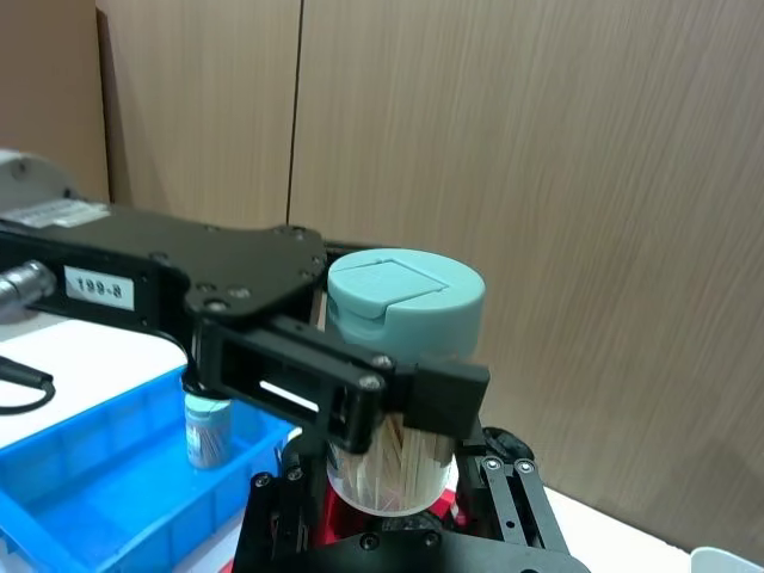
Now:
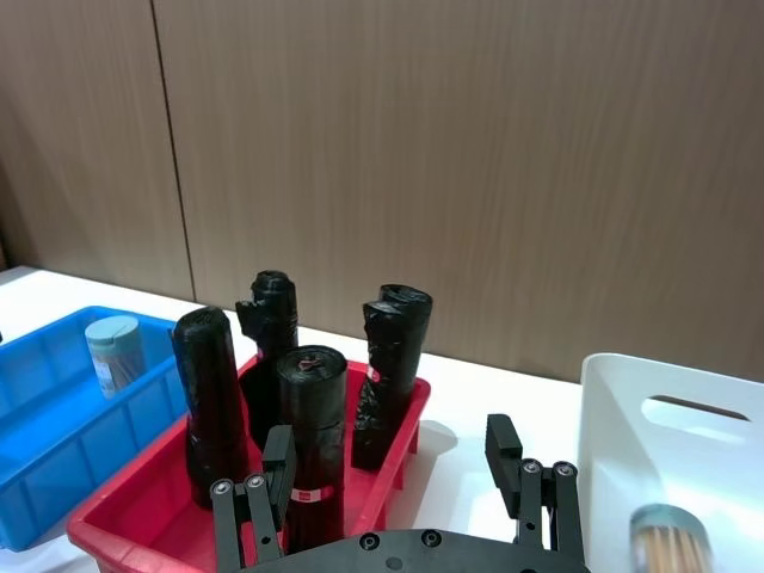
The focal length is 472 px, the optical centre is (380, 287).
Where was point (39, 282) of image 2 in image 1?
hidden
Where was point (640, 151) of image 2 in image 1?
out of view
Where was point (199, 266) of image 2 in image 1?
hidden
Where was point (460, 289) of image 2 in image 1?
[549, 412]
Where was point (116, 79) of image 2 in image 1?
[247, 147]
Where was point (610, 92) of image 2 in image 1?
[755, 258]
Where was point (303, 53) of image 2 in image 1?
[430, 157]
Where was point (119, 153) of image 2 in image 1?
[236, 211]
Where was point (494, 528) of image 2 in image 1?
out of view
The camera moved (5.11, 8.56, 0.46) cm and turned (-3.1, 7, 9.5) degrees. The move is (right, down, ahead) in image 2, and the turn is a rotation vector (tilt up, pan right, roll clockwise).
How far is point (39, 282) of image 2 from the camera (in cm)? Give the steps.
Match in image 1: hidden, so can't triangulate
Depth ≈ 78.2 cm
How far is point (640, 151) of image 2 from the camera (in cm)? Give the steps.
Match in image 1: out of view, so can't triangulate
Depth ≈ 45.0 cm
